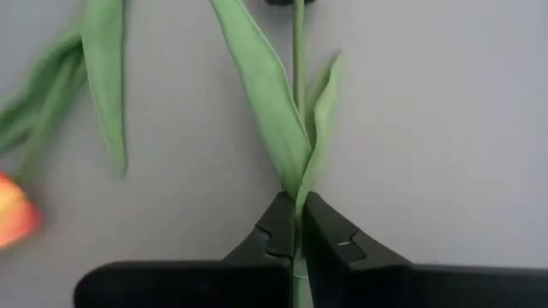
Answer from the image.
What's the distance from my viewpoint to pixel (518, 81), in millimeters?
139 mm
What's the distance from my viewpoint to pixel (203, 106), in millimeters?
134 mm
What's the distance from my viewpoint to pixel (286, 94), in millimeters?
106 mm
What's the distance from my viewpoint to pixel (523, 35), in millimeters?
143 mm
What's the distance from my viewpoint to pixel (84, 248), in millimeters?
122 mm
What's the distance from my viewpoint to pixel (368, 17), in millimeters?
143 mm
